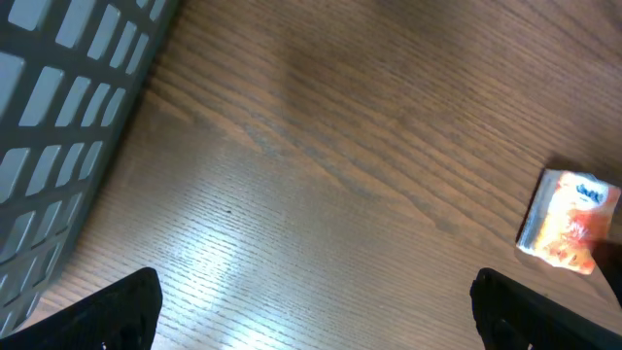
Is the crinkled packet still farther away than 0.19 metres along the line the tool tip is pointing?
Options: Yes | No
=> No
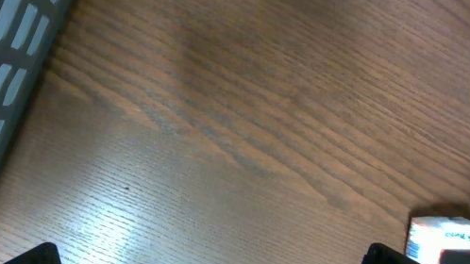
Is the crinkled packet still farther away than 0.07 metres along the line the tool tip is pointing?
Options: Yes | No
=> Yes
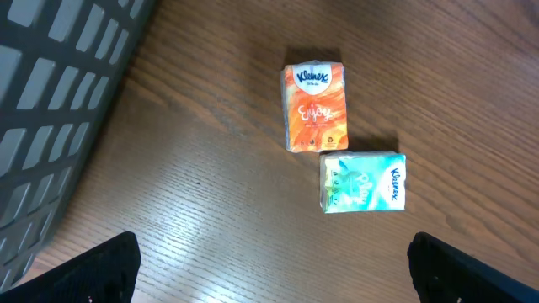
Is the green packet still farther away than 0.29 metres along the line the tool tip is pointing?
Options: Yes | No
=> No
